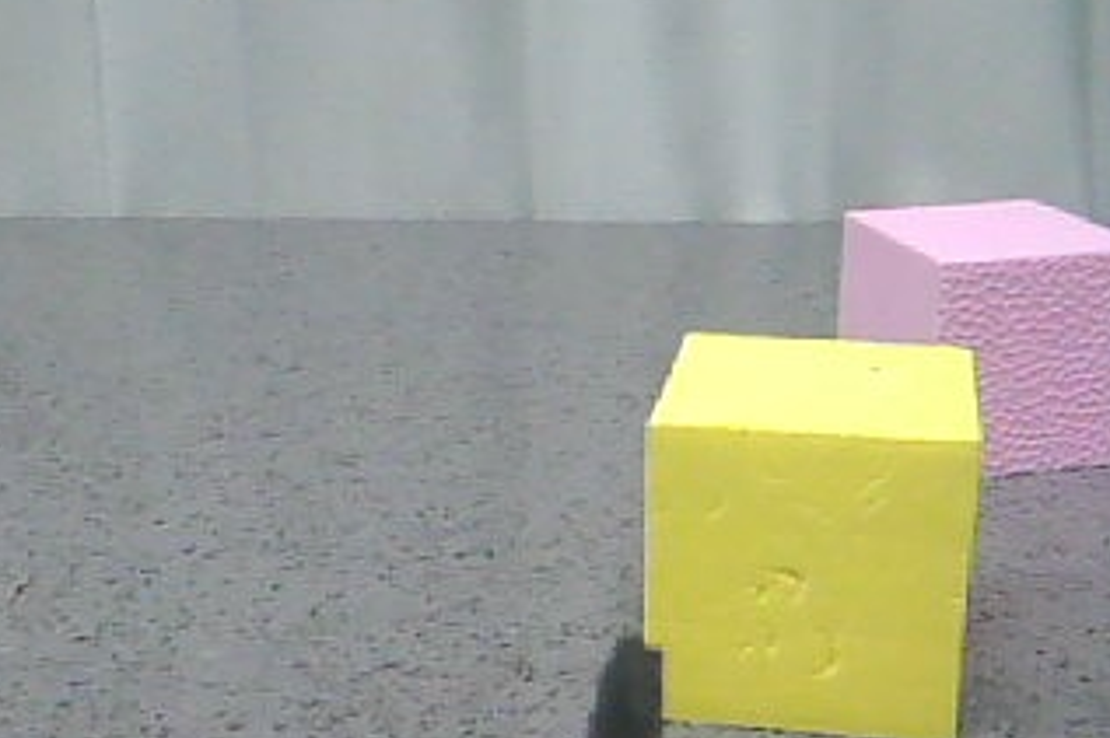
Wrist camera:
Is the yellow cube small enough across to fit a 4cm opening? Yes or no?
=> no
